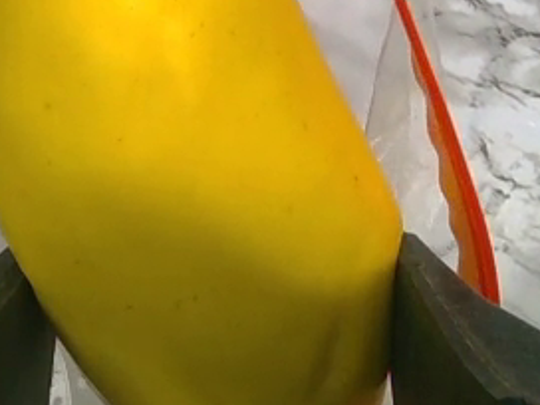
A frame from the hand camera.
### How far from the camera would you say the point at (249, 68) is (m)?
approx. 0.106 m

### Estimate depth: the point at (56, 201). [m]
approx. 0.107 m

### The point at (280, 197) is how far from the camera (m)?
approx. 0.110 m

